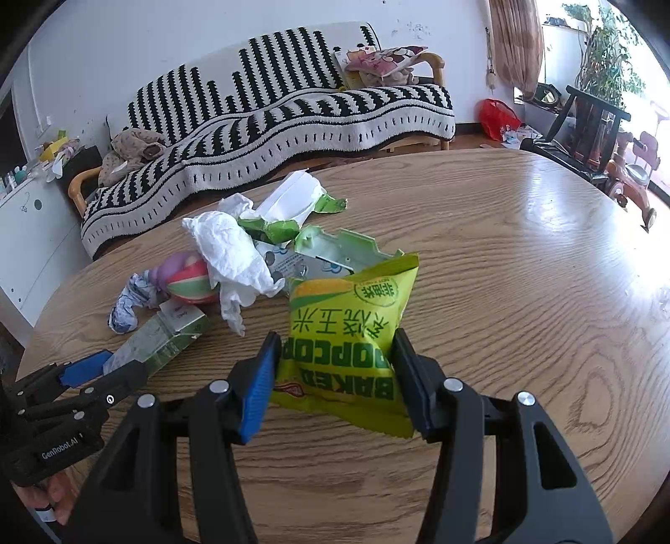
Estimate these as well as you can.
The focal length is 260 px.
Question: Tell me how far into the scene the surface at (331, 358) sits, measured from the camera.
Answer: 10 centimeters

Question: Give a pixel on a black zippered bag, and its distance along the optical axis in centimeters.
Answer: I can't spot any black zippered bag.

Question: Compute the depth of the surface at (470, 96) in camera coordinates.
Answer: 151 centimeters

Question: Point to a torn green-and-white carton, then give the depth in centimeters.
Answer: (293, 209), 23 centimeters

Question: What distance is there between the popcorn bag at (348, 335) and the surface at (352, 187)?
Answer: 24 centimeters

